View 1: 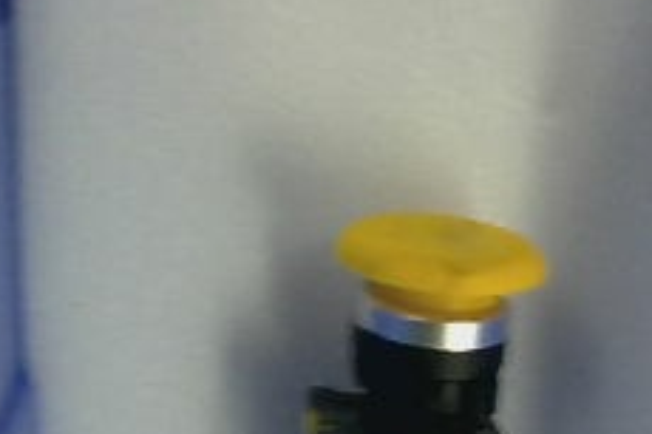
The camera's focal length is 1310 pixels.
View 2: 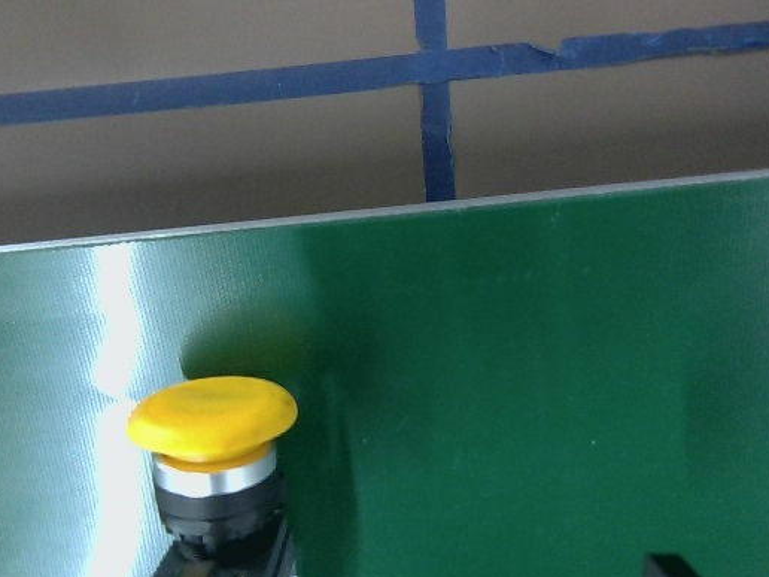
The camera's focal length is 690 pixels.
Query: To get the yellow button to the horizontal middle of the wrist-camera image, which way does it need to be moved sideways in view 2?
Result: Right
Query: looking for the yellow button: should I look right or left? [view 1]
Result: Right
